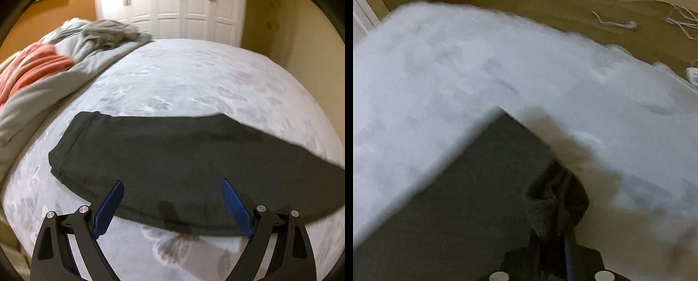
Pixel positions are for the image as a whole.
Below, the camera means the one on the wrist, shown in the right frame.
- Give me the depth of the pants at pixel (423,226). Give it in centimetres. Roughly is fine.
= 14
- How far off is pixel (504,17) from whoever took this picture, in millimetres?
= 304
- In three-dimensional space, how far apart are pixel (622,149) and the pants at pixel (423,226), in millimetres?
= 126
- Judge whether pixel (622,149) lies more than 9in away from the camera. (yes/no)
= No.
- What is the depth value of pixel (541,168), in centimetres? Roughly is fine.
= 14
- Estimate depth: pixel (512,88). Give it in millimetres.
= 195
